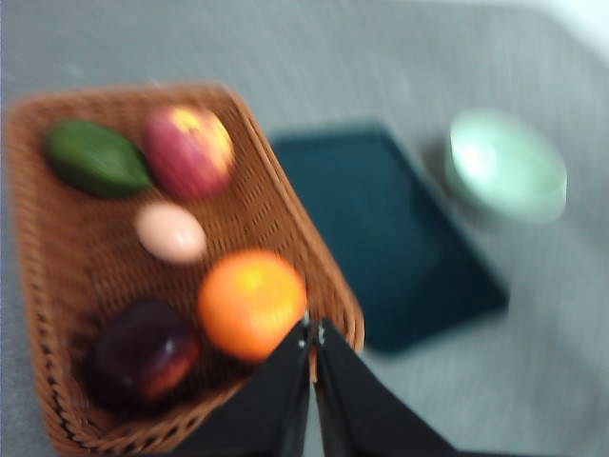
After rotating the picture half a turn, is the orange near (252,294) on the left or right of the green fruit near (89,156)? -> left
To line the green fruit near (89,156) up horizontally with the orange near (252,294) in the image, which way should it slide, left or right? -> right
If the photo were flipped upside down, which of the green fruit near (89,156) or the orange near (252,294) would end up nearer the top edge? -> the orange
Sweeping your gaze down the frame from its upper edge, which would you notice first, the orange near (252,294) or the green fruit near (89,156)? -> the green fruit
